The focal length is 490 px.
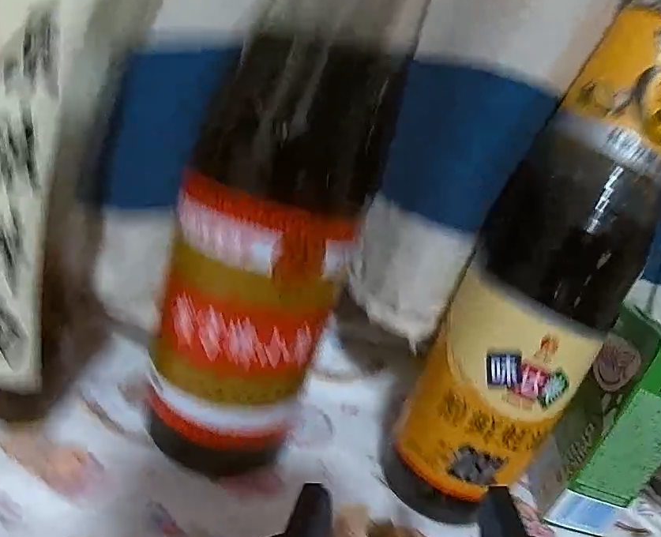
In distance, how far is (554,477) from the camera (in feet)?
0.654

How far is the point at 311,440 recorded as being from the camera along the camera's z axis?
206mm

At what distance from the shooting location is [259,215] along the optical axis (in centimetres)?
13.9

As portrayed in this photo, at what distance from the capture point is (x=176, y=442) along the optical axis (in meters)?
0.165

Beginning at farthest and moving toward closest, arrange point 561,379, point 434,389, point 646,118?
point 434,389 > point 561,379 > point 646,118

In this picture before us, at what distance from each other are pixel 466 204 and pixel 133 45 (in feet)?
0.442

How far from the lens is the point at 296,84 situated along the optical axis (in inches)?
5.33

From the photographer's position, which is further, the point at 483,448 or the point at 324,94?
the point at 483,448

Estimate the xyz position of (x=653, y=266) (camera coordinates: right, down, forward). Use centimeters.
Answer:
(16.4, -0.9, 21.1)

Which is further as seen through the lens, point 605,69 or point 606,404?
point 606,404

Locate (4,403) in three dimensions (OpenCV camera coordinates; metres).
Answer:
(-0.126, 0.042, 0.150)

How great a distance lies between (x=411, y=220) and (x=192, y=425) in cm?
11.0

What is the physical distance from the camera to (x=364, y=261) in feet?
0.665

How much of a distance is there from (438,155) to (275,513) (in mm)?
145

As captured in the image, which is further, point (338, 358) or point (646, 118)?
point (338, 358)

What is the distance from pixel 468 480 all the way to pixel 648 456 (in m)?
0.093

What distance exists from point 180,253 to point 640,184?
15.1 cm

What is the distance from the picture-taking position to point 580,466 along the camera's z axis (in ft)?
0.606

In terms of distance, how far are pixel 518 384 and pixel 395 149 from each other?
0.330 feet

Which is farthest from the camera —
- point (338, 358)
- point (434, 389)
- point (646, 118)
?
point (338, 358)

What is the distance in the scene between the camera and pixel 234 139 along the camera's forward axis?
13.9 centimetres

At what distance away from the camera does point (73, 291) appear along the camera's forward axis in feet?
0.585

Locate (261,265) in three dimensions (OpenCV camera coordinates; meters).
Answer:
(-0.020, -0.001, 0.142)
